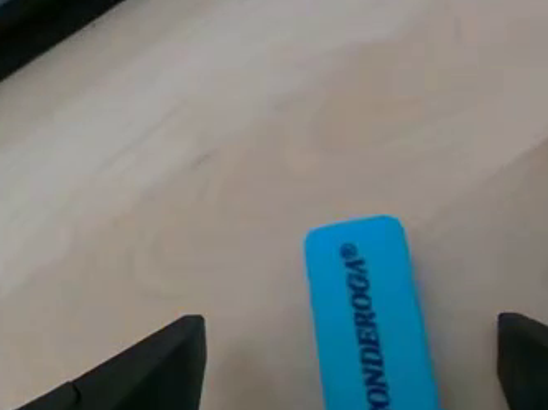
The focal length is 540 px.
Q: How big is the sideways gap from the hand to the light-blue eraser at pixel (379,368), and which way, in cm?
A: right: 0.4 centimeters
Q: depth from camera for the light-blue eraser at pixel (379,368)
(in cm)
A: about 9.2 centimeters
